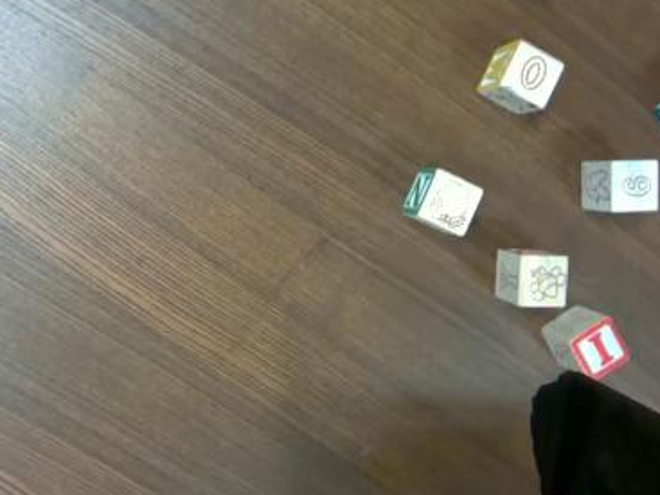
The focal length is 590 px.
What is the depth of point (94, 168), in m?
0.335
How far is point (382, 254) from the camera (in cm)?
35.6
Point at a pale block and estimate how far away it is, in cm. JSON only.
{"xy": [617, 180], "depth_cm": 34.0}
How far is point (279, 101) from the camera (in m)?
0.346
